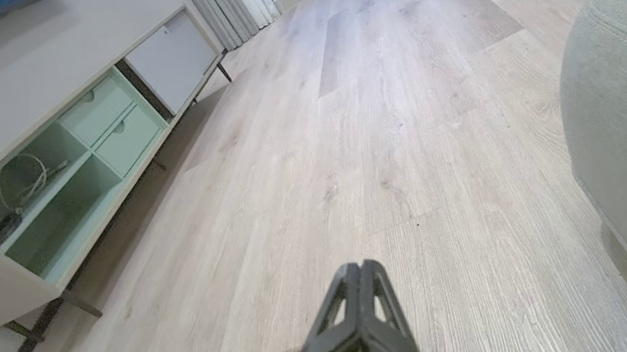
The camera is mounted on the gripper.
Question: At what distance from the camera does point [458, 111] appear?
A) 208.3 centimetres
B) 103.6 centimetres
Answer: B

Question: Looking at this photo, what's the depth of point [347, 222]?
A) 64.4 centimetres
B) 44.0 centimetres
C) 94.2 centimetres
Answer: C

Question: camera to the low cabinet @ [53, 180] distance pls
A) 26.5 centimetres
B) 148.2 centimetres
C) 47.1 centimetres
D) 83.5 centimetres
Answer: B

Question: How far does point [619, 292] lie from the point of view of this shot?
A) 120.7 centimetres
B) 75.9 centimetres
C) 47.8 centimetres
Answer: C

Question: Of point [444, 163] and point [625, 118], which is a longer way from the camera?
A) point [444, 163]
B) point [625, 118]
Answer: A

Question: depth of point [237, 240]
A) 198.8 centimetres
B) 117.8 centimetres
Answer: B

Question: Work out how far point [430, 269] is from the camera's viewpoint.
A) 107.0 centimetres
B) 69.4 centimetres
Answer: B

